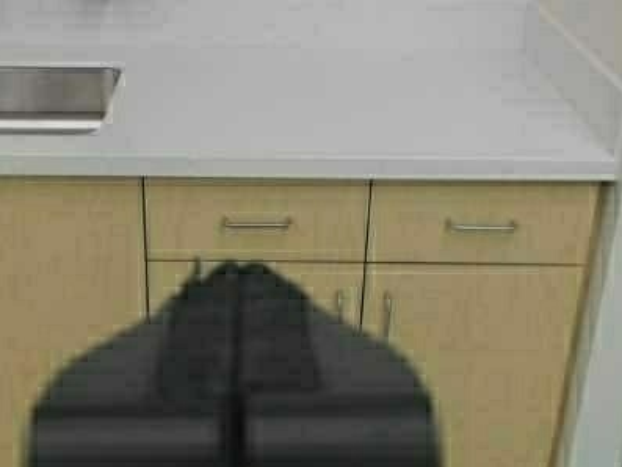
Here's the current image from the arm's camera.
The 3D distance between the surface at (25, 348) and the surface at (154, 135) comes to 1.3 ft.
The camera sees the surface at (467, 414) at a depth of 5.3 ft.
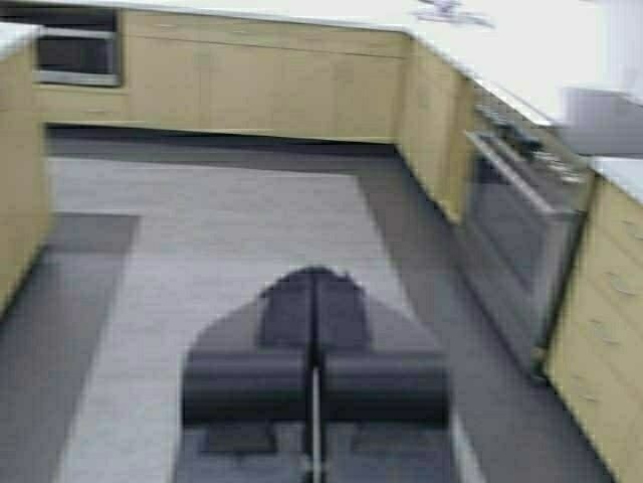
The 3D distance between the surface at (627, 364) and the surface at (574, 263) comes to 1.1 ft.
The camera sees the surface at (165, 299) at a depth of 7.5 ft.
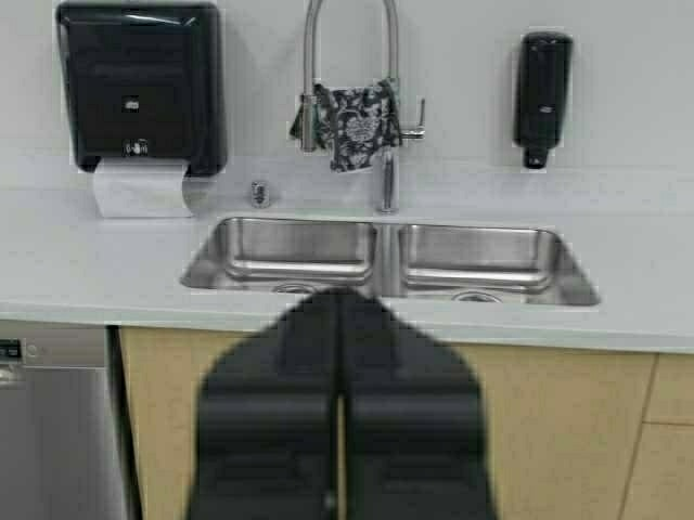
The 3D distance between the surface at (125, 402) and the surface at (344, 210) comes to 2.0 ft.
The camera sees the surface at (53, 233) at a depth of 4.5 ft.
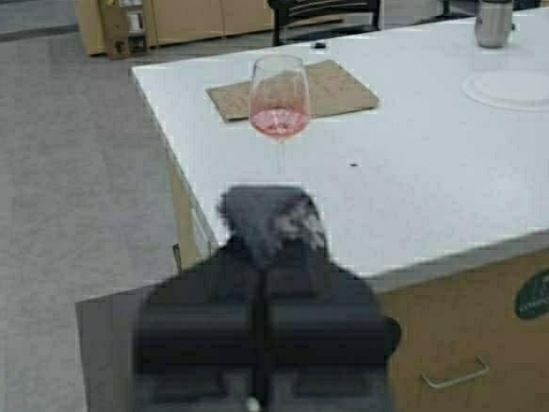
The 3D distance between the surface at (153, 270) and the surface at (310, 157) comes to 4.2 ft.
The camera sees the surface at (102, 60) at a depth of 13.2 ft.
